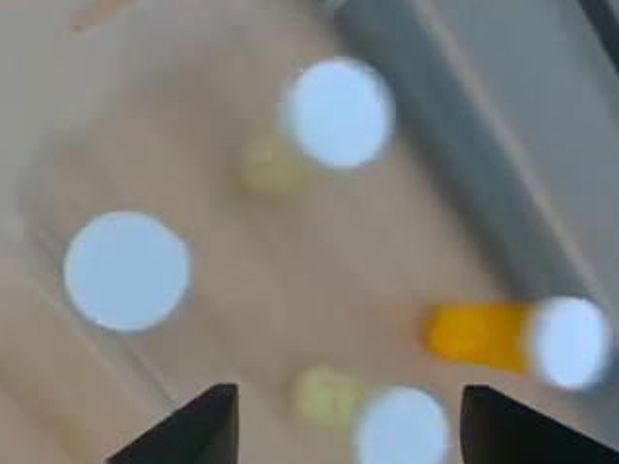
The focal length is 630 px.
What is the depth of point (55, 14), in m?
0.20
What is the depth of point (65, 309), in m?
0.21
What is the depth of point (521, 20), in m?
0.25
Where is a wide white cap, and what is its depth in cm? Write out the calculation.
Location: (567, 327)
Edges: (569, 298), (569, 389)
Size in pixels = 389 − 298 = 91 px
Real size ≈ 2.8 cm
Distance from the camera = focal length × real size / size in pixels = 630 × 2.8 / 91 = 19.4 cm
